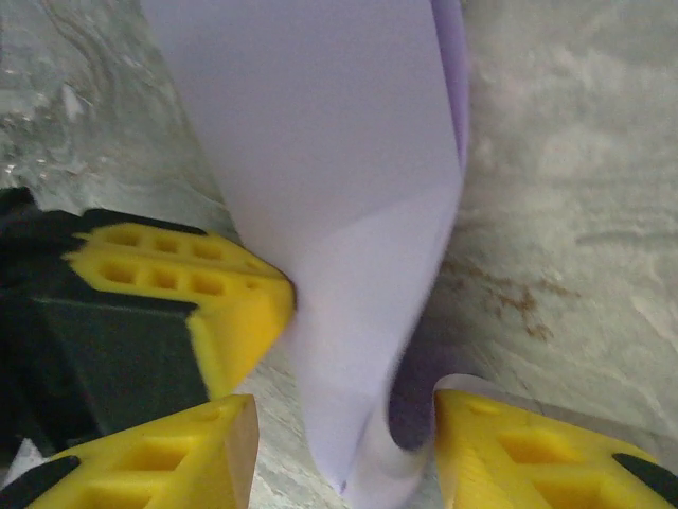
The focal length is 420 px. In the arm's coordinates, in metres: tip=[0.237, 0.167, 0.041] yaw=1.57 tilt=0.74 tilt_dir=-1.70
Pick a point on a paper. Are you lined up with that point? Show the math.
Paper: at (321, 103)
Spot straight below the gripper: (415, 355)
Gap right in the picture ~ -0.030 m
Gap up in the picture ~ 0.065 m
Picture right, in the arm's axes = (cos(yaw), sin(yaw)) = (cos(1.57), sin(1.57)) = (0.001, 1.000)
Picture up, in the arm's axes = (-sin(yaw), cos(yaw)) = (-1.000, 0.001)
Move = gap right * picture right + gap up * picture up = -0.030 * (0.001, 1.000) + 0.065 * (-1.000, 0.001) = (-0.065, -0.030) m
New position = tip + move = (0.237, 0.167) + (-0.065, -0.030) = (0.172, 0.137) m
Distance to move = sqrt((-0.065)**2 + (-0.030)**2) = 0.072 m
Lined up (within 0.02 m)? 0.072 >= 0.02, so no
